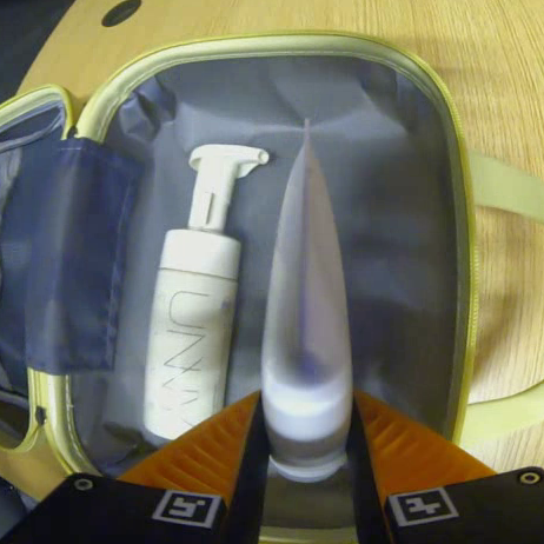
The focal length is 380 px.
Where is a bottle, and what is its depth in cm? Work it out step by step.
Location: (198, 257)
Opposite edges: (156, 285), (235, 299)
Size in the image = sqrt((235 - 156)^2 + (299 - 285)^2) = 80 px
Real size ≈ 4.2 cm
Depth = focal length * real size / size in the image = 380 * 4.2 / 80 = 19.9 cm
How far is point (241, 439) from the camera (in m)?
0.10
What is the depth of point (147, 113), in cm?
22.3
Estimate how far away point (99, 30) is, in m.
0.34
